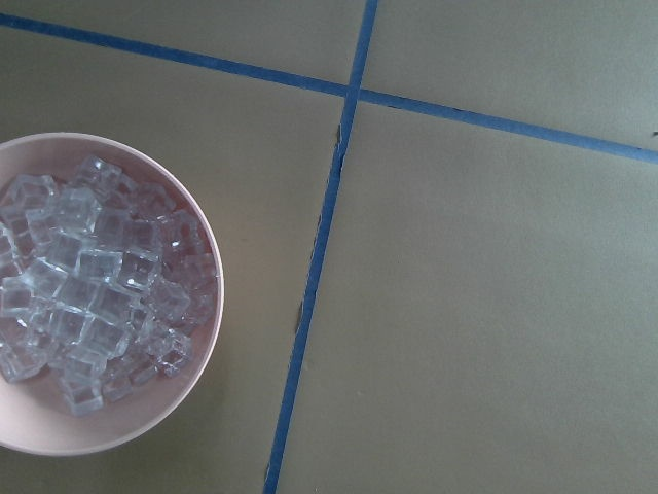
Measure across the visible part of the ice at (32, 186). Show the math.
Physical size ≈ 2.3 cm
Edges: (32, 175), (32, 208)
Size in the image = 208 − 175 = 33 px
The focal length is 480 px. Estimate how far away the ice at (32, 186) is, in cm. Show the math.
Depth = focal length × physical size ÷ size in the image = 480 × 2.3 ÷ 33 = 33.5 cm
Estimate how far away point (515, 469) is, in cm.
39.8
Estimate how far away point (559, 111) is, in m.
0.406
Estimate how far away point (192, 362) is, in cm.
33.6
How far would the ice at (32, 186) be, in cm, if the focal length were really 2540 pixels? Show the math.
Depth = focal length × physical size ÷ size in the image = 2540 × 2.3 ÷ 33 = 177.0 cm
